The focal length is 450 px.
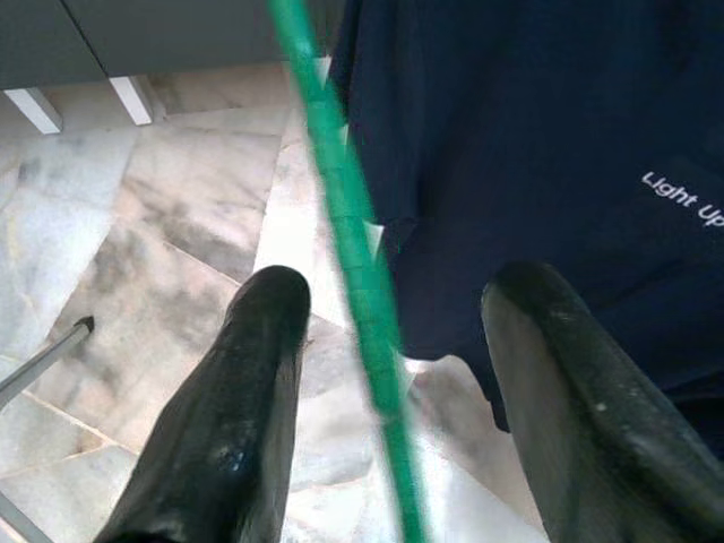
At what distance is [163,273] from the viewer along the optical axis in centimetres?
84.5

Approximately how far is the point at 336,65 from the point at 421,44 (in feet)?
0.231

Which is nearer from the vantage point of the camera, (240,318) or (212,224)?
(240,318)

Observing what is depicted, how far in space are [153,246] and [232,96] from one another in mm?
387

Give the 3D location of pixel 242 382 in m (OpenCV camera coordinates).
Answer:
(-0.017, 0.015, 0.063)

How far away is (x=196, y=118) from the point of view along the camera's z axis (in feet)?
3.195

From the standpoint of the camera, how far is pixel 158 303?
823mm

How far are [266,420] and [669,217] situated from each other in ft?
0.836

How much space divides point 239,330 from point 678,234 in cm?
25.6

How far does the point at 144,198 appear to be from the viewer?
899mm

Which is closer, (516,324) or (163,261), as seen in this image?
(516,324)

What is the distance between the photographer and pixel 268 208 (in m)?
0.906

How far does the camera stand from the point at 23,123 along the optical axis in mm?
942

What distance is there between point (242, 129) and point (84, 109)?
34.6 centimetres

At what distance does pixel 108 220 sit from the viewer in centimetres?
87.8

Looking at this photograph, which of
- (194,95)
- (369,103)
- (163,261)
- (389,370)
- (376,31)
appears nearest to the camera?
(389,370)

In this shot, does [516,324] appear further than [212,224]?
No

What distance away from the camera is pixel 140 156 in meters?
0.932

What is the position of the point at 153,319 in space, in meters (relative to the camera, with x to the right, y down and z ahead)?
(-0.378, 0.076, 0.812)

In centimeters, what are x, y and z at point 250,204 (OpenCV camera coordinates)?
(-22.5, -14.8, 90.7)

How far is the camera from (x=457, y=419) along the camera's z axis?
2.577ft

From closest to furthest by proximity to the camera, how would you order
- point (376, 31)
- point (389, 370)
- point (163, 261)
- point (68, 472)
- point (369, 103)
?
point (389, 370), point (376, 31), point (369, 103), point (68, 472), point (163, 261)

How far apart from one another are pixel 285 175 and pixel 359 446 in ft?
1.798
